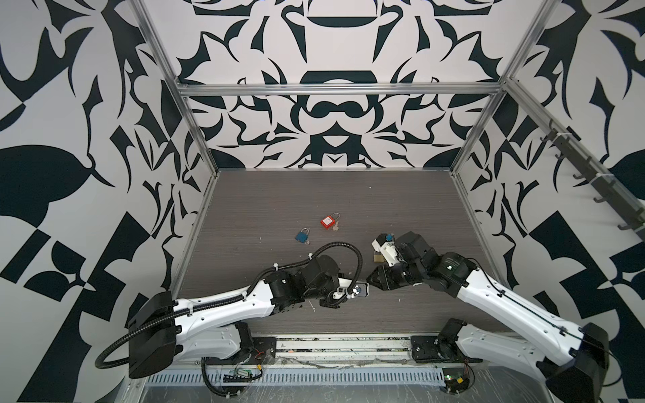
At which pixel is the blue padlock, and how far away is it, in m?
(302, 236), 0.998 m
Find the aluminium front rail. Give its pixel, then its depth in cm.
(291, 350), 76.3 cm
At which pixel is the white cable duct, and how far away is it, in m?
(430, 376), 0.721 m
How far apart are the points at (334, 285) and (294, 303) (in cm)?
13.8
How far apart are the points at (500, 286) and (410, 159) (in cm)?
85.3
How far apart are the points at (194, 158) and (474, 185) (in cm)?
125.5
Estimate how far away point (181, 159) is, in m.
1.014
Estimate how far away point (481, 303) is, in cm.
49.6
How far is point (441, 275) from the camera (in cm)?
53.5
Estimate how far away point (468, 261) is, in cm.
54.2
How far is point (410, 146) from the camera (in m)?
1.203
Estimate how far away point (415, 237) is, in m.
0.584
